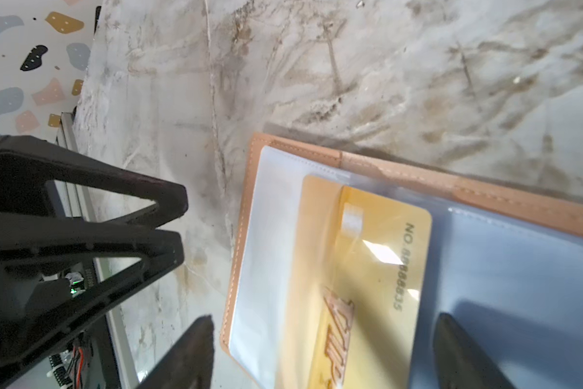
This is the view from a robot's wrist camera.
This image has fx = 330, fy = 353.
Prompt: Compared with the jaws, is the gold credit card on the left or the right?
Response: right

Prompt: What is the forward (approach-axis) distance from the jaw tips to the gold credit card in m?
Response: 0.016

